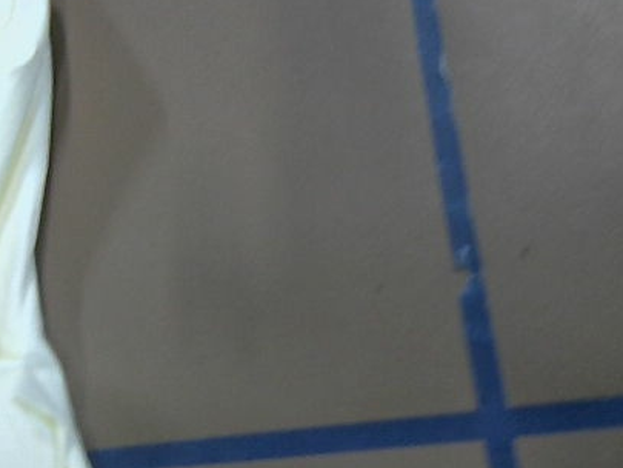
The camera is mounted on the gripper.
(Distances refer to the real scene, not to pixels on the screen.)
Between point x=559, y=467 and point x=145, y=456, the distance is 0.155 m.
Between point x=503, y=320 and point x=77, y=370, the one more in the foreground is point x=503, y=320.
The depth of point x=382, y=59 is 0.282 m.
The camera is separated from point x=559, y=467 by 0.236 m.
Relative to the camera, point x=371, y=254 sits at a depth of 0.270 m.
